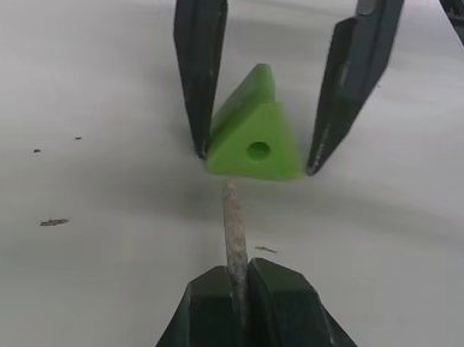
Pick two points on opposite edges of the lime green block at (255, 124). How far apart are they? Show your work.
Physical span ~ 3.8 cm
Edges: (255, 66), (255, 178)
Span in the image = 178 - 66 = 112 px
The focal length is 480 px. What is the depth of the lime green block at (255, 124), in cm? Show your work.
Distance = focal length * physical span / span in the image = 480 * 3.8 / 112 = 16.3 cm
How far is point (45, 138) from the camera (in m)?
0.166
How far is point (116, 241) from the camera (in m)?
0.135
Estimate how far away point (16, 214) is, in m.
0.139
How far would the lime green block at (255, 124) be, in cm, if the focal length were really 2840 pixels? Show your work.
Distance = focal length * physical span / span in the image = 2840 * 3.8 / 112 = 96.4 cm
